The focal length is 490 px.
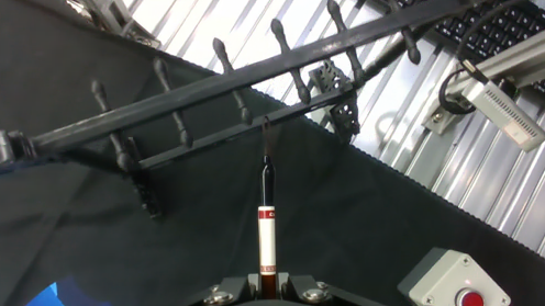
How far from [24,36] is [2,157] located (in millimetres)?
430

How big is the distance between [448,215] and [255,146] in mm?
262

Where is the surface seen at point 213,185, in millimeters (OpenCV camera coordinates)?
(-72, 41, 611)

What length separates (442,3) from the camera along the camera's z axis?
0.960ft

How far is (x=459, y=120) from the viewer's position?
64.8 centimetres

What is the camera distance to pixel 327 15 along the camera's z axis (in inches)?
25.53

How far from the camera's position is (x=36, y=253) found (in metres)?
0.584

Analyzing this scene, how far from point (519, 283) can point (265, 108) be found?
0.392m

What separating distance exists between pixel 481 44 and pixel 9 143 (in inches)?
22.87

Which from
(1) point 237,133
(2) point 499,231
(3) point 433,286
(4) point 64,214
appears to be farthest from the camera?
(2) point 499,231

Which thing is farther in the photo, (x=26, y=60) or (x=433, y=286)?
(x=26, y=60)

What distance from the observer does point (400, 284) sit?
0.617m

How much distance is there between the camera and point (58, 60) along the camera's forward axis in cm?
60.7

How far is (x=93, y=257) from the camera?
0.589 meters

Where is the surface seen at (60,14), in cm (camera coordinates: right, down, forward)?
(-25.8, -16.9, 60.8)

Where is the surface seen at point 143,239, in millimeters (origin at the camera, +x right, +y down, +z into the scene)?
(-154, 104, 597)

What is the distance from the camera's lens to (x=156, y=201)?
580mm

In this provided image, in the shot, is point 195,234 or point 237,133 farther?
point 195,234

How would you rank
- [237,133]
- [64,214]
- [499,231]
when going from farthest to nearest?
[499,231], [64,214], [237,133]

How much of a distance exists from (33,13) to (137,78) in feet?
0.482

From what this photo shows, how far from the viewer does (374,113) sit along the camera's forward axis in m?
0.643

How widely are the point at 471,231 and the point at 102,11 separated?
1.675 ft

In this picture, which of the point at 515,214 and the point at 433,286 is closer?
the point at 433,286
